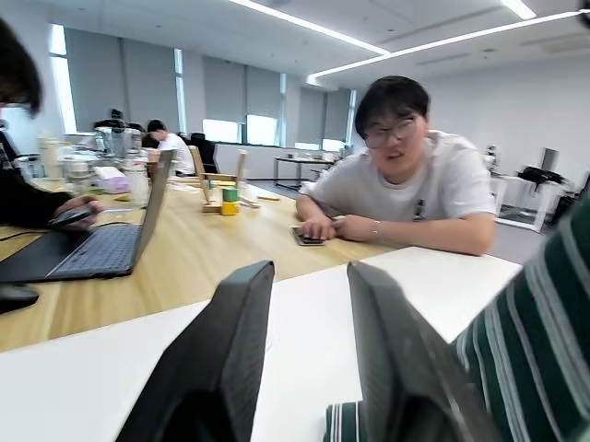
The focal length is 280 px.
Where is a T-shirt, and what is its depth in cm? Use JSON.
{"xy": [449, 186], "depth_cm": 73.6}
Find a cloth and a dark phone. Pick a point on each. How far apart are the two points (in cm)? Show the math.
Cloth: at (537, 324), depth ≈ 13.2 cm
Dark phone: at (70, 216), depth ≈ 63.9 cm
Offset across the image ≈ 64.6 cm
Depth offset = 63.9 − 13.2 = 50.7 cm
Straight-line distance = √(offset across the image² + depth offset²) = √(64.6² + 50.7²) = 82.1 cm
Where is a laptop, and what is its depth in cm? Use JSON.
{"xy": [101, 252], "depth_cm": 55.1}
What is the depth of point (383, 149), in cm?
71.7
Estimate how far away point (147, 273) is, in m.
0.502
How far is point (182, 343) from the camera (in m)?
0.061
